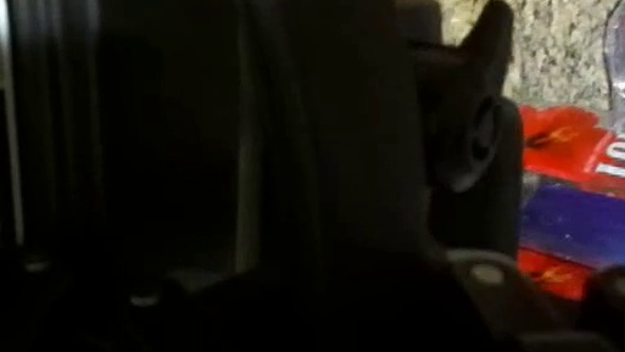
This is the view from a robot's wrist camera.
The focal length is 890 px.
From the camera, how far is point (623, 90)? In inches, please. A rough figure will do. Just the number.
22
What is the true 3D distance from point (618, 206) to point (126, 3)? In inches, please. A rough figure will do. Just the number.
12
From where this photo was taken, how far away is point (506, 280)? In inches, please. A rough figure will do. Just the number.
5
Could you estimate how far point (126, 3) is from the camera? In inches, please. A rough figure will do. Just the number.
5
How far off is point (352, 65) from whoever took this picture? In inches, please. A rough figure will do. Just the number.
5
Could you estimate how far point (302, 178) is from the camera? In inches, please. A rough figure will do. Just the number.
5
For this image, determine the depth of point (618, 206). In inches, please. A rough figure will do. Just the number.
16
Could you estimate how far point (582, 172) is from the camera? In inches, please. A rough figure will do. Just the number.
16
